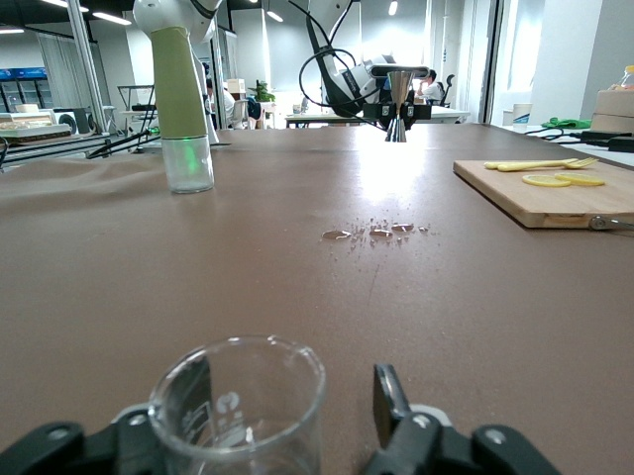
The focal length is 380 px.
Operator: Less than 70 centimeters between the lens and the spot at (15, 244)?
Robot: yes
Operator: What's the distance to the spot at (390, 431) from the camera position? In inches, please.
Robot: 4.5 inches
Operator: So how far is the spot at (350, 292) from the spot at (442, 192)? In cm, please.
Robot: 33.1 centimeters
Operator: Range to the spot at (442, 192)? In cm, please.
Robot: 55.3 centimeters
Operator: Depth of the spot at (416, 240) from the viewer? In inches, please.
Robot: 14.8 inches
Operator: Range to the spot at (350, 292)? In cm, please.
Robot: 28.0 centimeters
